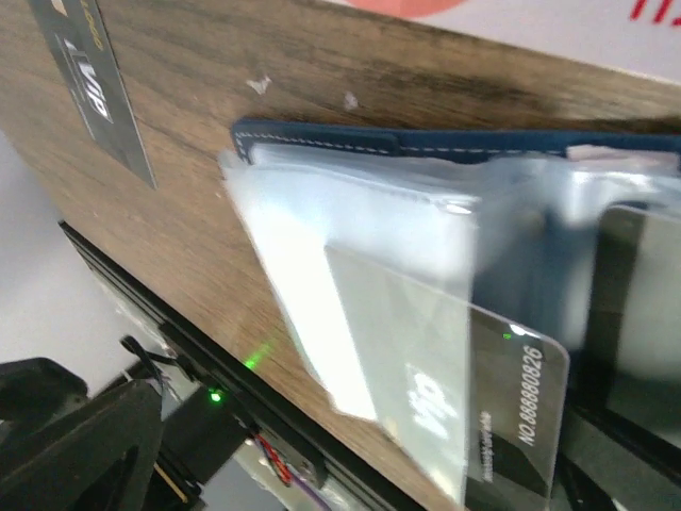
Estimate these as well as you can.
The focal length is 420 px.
From the lens, the spot at pixel 515,494 is about 0.09 meters away.
Seen from the camera, the spot at pixel 123,228 lies at a depth of 0.28 meters.
From the viewpoint of this photo, the spot at pixel 562,293 is 0.07 meters away.
For the spot at pixel 335,241 versus the spot at pixel 187,322, the deeper object is the spot at pixel 187,322.
The camera is separated from the spot at pixel 344,281 by 0.10 meters.
The distance between the camera and the spot at pixel 180,49 comes out to 0.11 meters.
